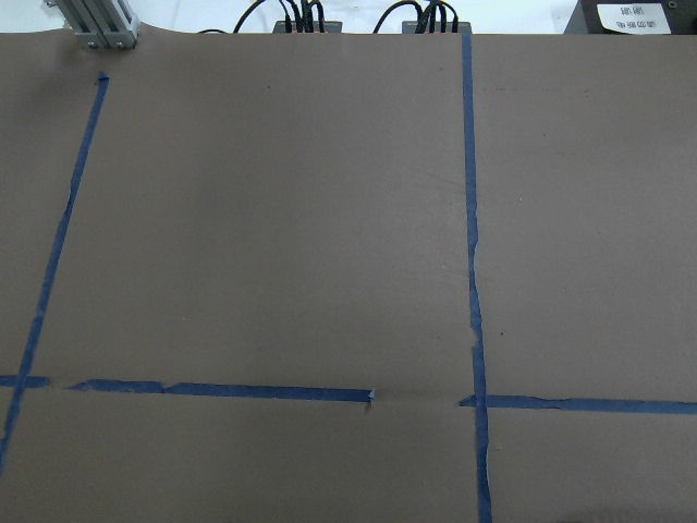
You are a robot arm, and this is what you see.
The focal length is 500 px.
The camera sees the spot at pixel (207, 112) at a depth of 539 millimetres.
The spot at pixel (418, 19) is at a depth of 639 millimetres.
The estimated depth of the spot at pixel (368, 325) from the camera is 444 millimetres.
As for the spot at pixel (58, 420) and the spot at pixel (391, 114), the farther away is the spot at pixel (391, 114).
